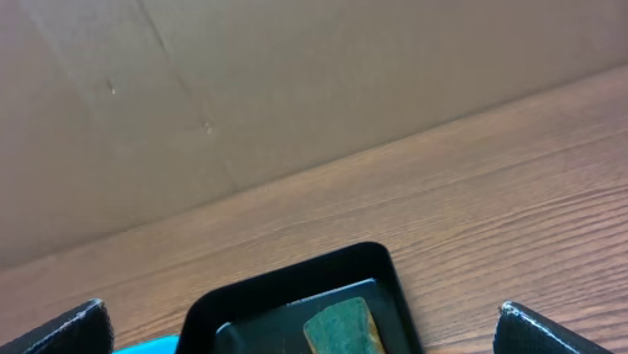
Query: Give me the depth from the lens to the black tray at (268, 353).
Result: 33.4 centimeters
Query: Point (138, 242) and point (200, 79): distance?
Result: 27.7 centimeters
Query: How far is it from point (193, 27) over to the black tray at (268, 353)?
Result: 42.8 centimeters
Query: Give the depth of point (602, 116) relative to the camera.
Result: 47.4 centimeters
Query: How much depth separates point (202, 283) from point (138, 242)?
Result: 16.3 centimeters
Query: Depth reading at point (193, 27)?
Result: 54.1 centimeters
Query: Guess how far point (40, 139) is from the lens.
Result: 61.3 centimeters
